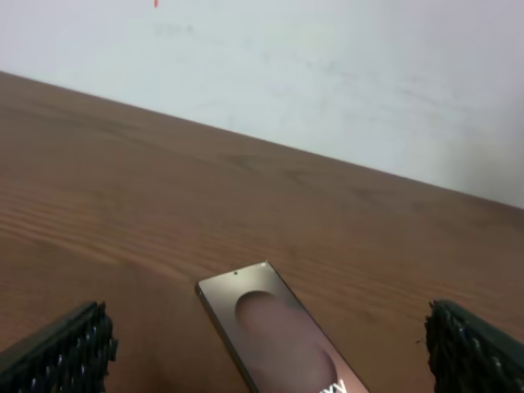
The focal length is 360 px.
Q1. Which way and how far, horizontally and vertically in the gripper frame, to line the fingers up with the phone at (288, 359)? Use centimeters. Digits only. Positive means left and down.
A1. -1.6, 15.3

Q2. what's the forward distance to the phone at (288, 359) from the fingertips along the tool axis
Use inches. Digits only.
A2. 4.4

